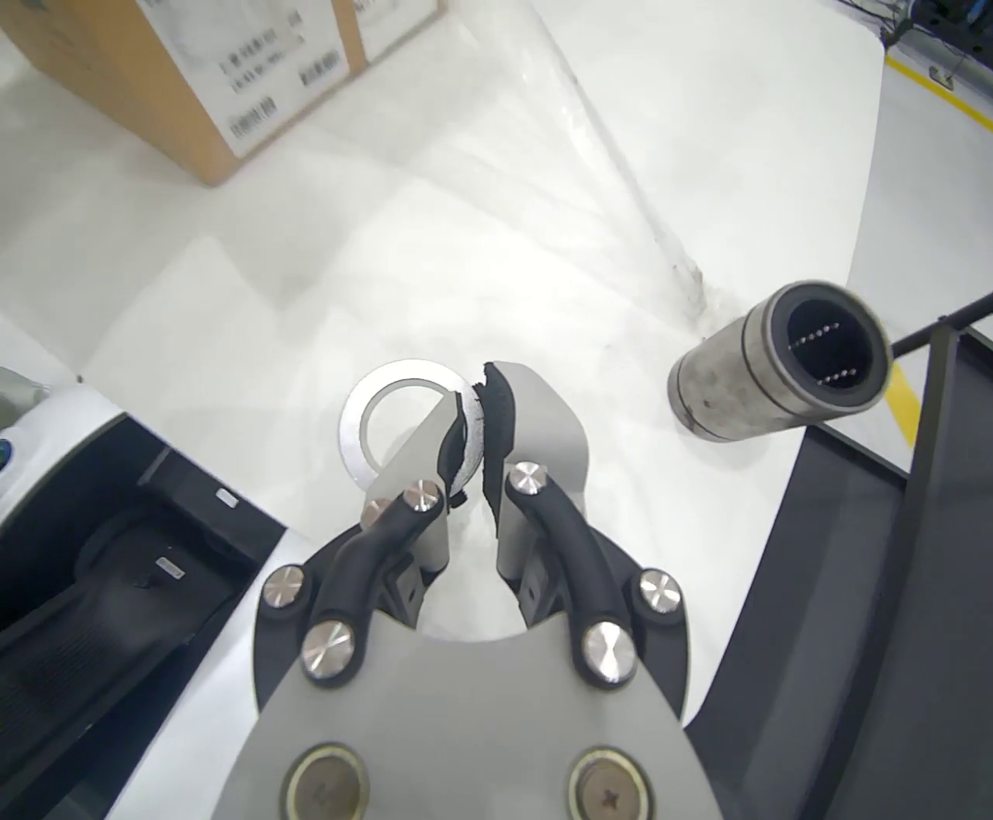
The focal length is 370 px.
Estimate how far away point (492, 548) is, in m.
0.172
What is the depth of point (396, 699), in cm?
5.3
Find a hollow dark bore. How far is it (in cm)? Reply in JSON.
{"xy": [834, 350], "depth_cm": 13.5}
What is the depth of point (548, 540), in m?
0.076
